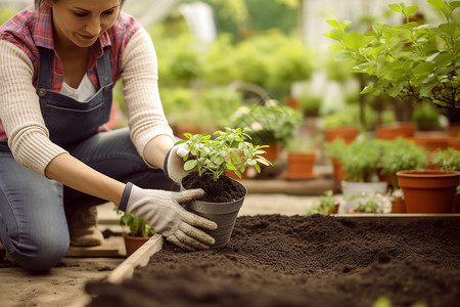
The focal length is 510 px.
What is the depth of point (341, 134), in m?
4.703
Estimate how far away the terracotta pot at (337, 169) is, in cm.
372.5
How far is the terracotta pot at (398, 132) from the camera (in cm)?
484.8
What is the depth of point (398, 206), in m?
2.445
